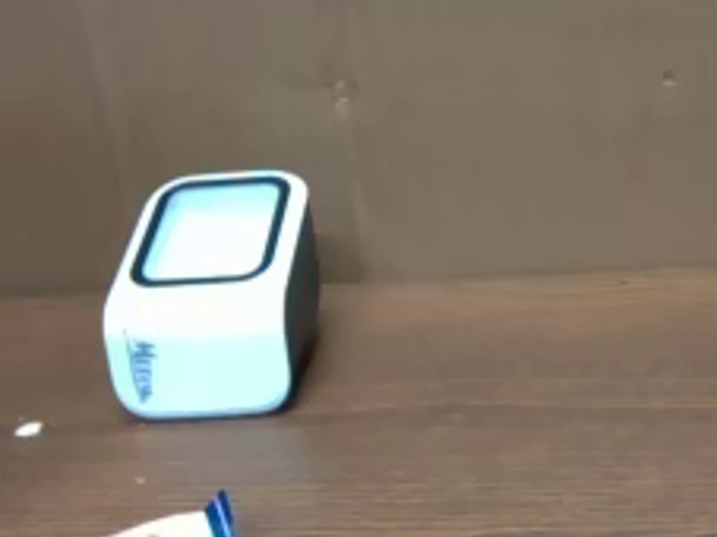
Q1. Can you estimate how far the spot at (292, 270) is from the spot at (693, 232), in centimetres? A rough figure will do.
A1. 25 centimetres

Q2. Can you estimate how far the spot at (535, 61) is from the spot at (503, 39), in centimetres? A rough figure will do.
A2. 2 centimetres

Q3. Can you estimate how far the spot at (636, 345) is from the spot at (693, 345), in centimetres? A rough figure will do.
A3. 3 centimetres

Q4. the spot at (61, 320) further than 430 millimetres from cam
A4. Yes.

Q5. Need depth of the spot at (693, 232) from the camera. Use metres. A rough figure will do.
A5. It's 0.61 metres away.

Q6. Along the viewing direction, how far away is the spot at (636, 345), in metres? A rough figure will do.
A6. Roughly 0.53 metres.

